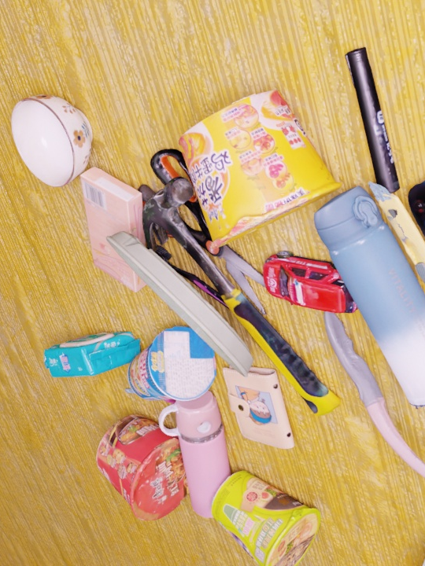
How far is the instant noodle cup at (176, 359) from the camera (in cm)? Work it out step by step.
Edges: (128, 367), (216, 367)
Real size across the view ≈ 11.8 cm
Size in pixels = 216 − 128 = 88 px
Focal length ≈ 720 px
Distance from the camera = focal length × real size ÷ size in pixels = 720 × 11.8 ÷ 88 = 96.5 cm
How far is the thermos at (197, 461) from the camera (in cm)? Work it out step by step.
Edges: (175, 402), (212, 516)
Real size across the view ≈ 17.1 cm
Size in pixels = √((212 − 175)² + (516 − 402)²) = 120 px
Distance from the camera = focal length × real size ÷ size in pixels = 720 × 17.1 ÷ 120 = 102.6 cm
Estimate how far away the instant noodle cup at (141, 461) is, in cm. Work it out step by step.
Edges: (115, 423), (178, 505)
Real size across the view ≈ 15.7 cm
Size in pixels = √((178 − 115)² + (505 − 423)²) = 103 px
Distance from the camera = focal length × real size ÷ size in pixels = 720 × 15.7 ÷ 103 = 109.7 cm
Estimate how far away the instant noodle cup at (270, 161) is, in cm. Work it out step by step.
Edges: (211, 250), (341, 184)
Real size across the view ≈ 13.9 cm
Size in pixels = √((341 − 211)² + (250 − 184)²) = 146 px
Distance from the camera = focal length × real size ÷ size in pixels = 720 × 13.9 ÷ 146 = 68.5 cm
